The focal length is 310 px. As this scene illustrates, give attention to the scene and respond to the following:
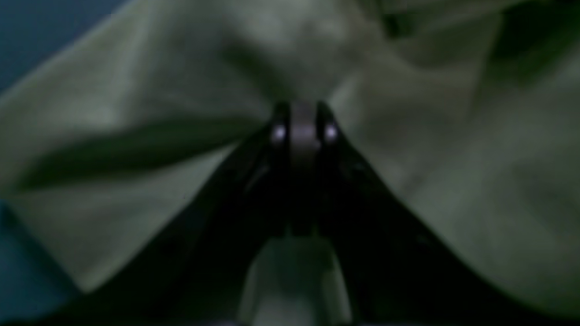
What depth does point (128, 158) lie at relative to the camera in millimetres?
117

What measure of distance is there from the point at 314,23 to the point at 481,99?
0.074 meters

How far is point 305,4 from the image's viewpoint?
0.391 feet

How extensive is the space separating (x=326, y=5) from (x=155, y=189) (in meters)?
0.095

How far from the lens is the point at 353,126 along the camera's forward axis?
0.119 metres

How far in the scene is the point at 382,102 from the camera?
12.0cm

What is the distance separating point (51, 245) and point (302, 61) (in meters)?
0.114

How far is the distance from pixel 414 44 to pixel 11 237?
17.7 cm

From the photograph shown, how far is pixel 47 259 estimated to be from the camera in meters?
0.124

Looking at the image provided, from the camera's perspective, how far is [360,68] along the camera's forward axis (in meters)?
0.121

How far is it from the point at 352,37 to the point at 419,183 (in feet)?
0.205

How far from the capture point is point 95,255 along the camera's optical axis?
0.114 metres

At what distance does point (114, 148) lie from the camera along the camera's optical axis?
11.5 cm

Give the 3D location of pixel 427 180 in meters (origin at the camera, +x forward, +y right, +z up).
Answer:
(0.120, 0.053, -0.007)

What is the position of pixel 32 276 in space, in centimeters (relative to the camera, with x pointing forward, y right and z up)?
(12.7, -10.0, -4.4)

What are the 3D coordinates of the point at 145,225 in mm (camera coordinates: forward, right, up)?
(114, -51, -22)

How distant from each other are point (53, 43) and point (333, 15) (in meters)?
0.116

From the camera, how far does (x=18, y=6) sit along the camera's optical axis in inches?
5.26
